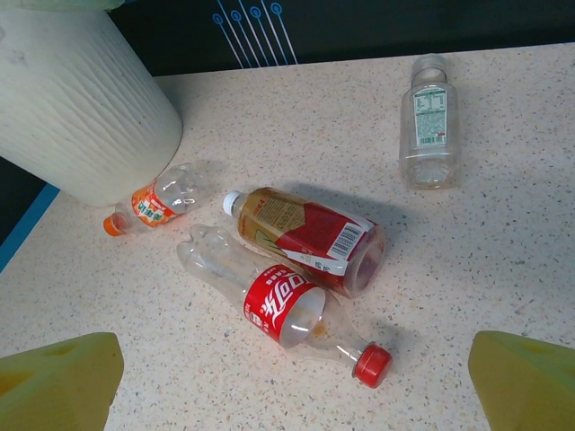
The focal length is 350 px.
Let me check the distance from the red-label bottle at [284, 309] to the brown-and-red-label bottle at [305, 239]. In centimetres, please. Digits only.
6.4

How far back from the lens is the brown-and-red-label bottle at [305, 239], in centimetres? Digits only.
31.3

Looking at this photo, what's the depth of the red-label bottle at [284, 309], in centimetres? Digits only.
29.0

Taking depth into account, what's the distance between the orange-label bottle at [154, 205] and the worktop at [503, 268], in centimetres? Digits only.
38.4

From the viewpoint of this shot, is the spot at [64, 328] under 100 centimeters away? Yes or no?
yes

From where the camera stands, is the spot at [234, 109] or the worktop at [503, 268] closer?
worktop at [503, 268]

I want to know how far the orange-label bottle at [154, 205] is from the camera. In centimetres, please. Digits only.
44.0

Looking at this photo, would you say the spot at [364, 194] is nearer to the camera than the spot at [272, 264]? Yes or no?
no

